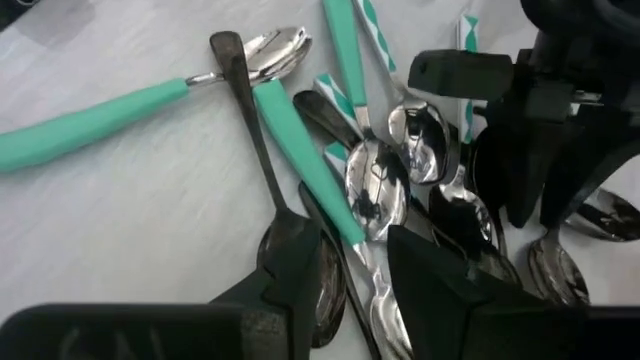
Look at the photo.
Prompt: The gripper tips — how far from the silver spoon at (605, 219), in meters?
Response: 0.194

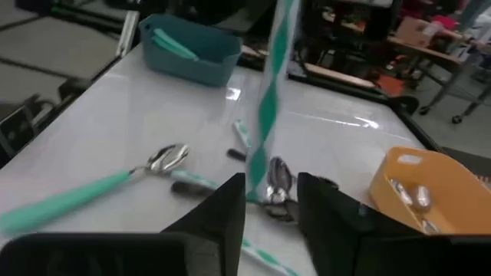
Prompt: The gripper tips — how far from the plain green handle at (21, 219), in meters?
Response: 0.234

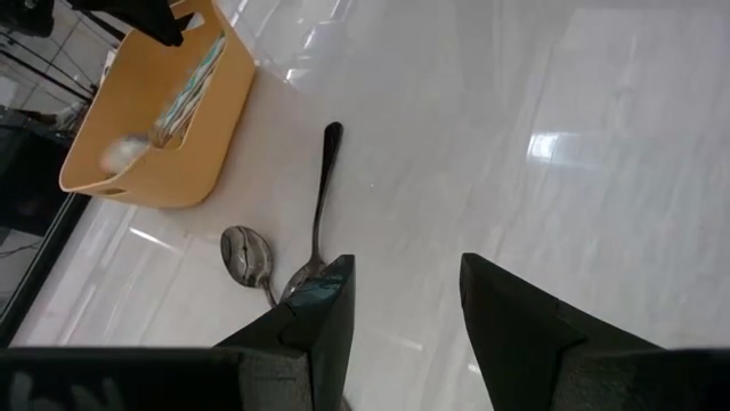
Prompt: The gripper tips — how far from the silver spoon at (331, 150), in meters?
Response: 0.209

